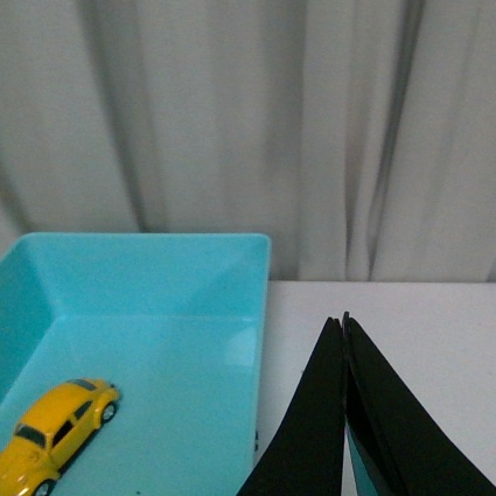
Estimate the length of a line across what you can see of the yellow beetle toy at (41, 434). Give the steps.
Physical size ≈ 5.0 cm
Edges: (21, 418), (73, 460)
Apparent size = sqrt((73 - 21)^2 + (460 - 418)^2) = 67 px
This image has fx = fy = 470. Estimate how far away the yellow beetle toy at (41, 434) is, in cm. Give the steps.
Distance = focal length * physical size / apparent size = 470 * 5.0 / 67 = 35.1 cm
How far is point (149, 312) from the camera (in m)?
0.486
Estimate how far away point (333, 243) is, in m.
0.498
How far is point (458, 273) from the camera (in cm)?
53.2
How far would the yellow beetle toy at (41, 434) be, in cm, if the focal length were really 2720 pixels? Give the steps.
Distance = focal length * physical size / apparent size = 2720 * 5.0 / 67 = 203.0 cm
